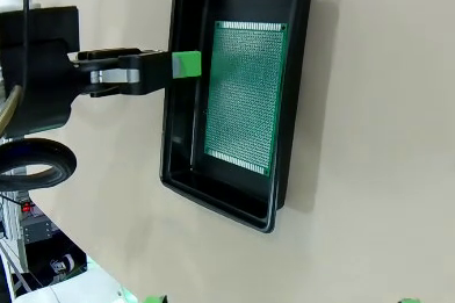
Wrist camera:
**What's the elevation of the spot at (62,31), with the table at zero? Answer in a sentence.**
Its height is 13.7 cm.

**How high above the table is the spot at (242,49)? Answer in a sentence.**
Its height is 0.0 cm.

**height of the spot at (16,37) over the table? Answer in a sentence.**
Its height is 17.3 cm.

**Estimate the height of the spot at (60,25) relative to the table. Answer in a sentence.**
It's 13.9 cm up.

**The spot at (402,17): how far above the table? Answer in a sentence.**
Its height is 0.0 cm.

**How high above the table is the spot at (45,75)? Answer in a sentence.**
It's 15.4 cm up.

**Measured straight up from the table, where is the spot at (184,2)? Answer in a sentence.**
It's 2.7 cm up.

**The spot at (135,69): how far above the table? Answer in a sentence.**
Its height is 9.6 cm.

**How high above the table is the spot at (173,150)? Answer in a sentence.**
Its height is 2.6 cm.

